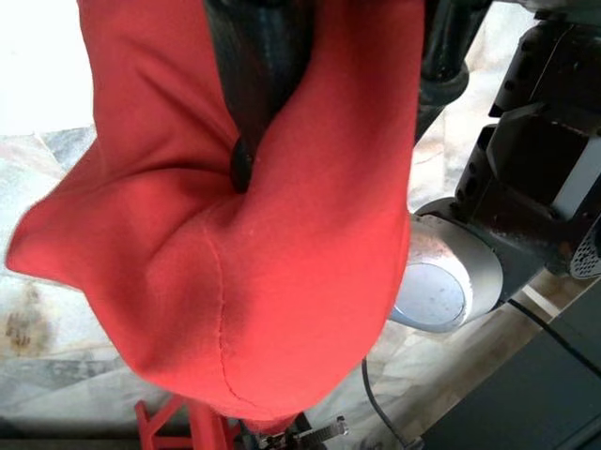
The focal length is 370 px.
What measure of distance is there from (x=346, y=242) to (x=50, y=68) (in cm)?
79.8

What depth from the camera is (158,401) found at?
3.911 ft

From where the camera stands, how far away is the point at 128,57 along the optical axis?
9.8 cm

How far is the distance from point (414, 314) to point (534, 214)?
11.3 cm

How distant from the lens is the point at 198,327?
0.235 ft

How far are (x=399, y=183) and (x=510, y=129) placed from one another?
0.697ft

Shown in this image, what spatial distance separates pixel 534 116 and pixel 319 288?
8.72 inches

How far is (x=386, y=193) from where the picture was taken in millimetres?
64

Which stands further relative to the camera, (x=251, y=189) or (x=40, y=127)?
(x=40, y=127)

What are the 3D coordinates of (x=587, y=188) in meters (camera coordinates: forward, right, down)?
(0.203, 0.158, -0.019)

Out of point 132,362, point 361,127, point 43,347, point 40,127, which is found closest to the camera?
point 361,127

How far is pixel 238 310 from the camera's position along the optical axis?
65 millimetres

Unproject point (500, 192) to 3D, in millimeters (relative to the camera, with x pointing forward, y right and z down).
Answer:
(257, 139, -21)

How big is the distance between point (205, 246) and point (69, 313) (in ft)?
3.43

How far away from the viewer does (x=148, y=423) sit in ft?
3.62

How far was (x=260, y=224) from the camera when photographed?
0.06 meters

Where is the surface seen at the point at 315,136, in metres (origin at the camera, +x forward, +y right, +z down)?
(0.064, 0.002, -0.015)

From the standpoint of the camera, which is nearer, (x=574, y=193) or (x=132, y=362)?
(x=132, y=362)

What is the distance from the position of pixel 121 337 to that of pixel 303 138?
0.06 meters

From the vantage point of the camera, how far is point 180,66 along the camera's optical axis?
0.321 ft

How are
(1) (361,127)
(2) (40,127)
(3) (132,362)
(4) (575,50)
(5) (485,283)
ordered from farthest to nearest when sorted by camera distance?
(2) (40,127)
(5) (485,283)
(4) (575,50)
(3) (132,362)
(1) (361,127)

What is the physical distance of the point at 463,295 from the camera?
27.1 cm

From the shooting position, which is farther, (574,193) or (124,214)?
(574,193)
